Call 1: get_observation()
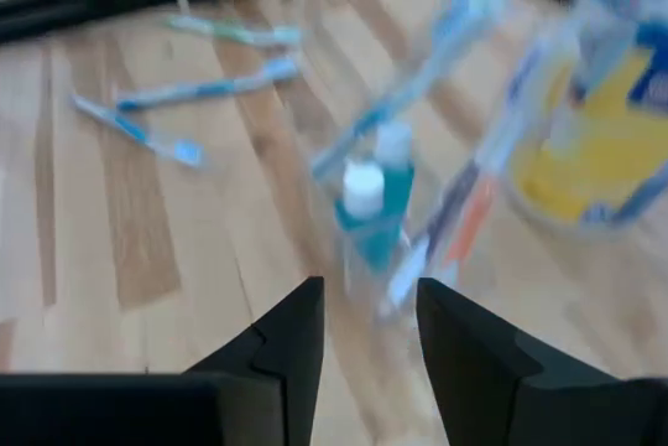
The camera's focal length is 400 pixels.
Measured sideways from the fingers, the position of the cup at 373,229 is 1.5 cm to the right.
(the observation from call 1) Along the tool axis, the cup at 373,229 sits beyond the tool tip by 14.4 cm.
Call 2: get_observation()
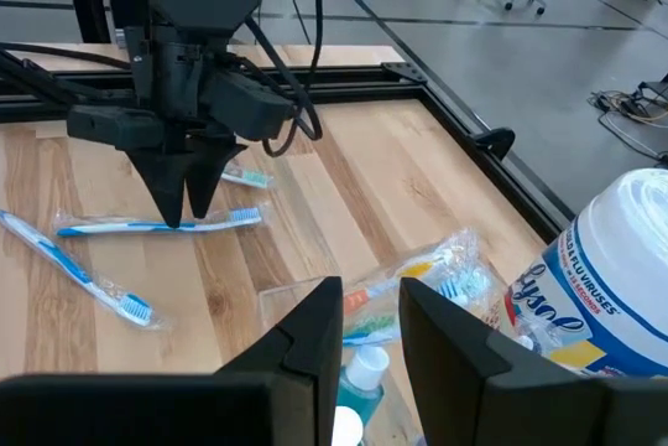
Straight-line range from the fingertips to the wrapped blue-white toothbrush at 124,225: 34.2 cm.
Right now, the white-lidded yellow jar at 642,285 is 16.7 cm from the gripper tips.
